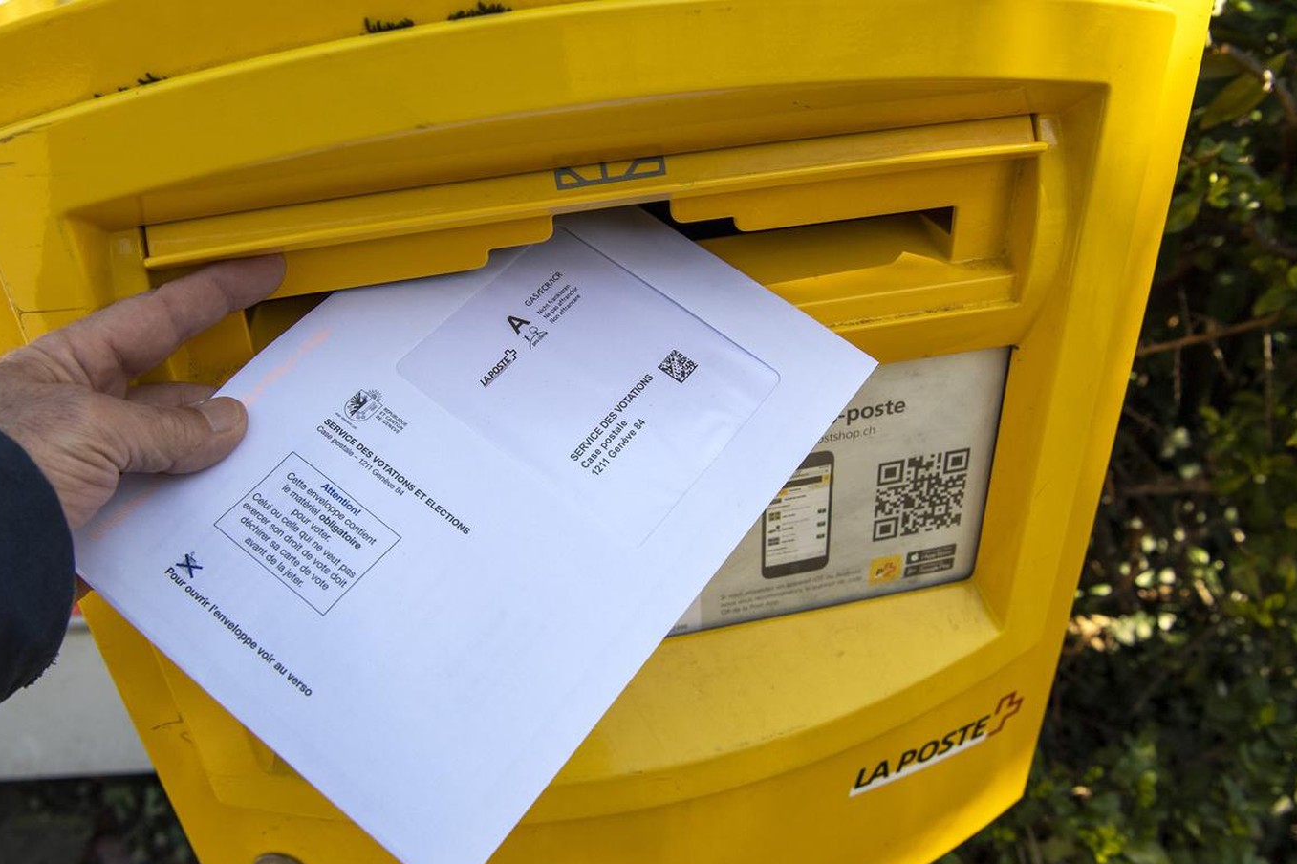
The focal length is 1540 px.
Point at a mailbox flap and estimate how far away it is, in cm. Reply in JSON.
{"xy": [688, 183], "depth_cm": 47.9}
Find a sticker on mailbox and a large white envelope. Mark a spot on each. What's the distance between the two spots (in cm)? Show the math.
Sticker on mailbox: pixel (875, 498), depth: about 60.7 cm
Large white envelope: pixel (470, 517), depth: about 49.3 cm
Difference in the image plane: about 14.2 cm
Depth difference = 60.7 - 49.3 = 11.4 cm
Distance = sqrt(difference in the image plane^2 + depth difference^2) = sqrt(14.2^2 + 11.4^2) = 18.2 cm
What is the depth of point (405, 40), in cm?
43.7
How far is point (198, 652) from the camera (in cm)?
47.6
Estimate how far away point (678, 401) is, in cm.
50.9
